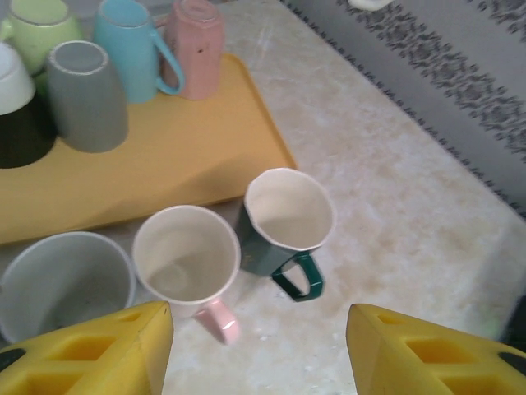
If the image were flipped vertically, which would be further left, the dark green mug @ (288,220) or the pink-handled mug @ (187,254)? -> The pink-handled mug.
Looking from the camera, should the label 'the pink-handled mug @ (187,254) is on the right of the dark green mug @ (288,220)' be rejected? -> Yes.
